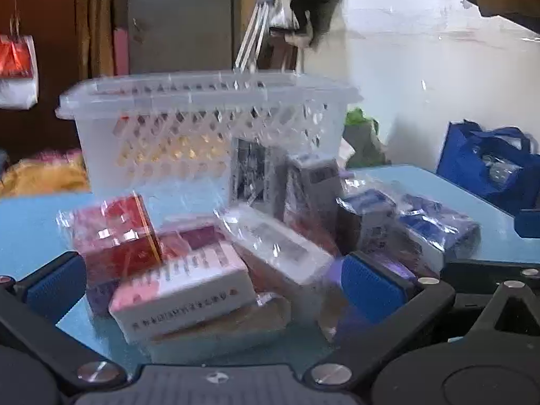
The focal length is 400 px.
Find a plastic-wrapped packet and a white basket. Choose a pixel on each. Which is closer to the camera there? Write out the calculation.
Plastic-wrapped packet: pixel (285, 264), depth ≈ 20.6 cm
White basket: pixel (147, 130), depth ≈ 33.1 cm
Comparison: 20.6 < 33.1
Closer to the camera: plastic-wrapped packet
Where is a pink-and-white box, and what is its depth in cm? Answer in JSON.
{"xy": [203, 285], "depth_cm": 18.8}
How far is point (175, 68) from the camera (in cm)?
279.7
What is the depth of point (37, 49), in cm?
224.2
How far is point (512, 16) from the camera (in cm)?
47.8
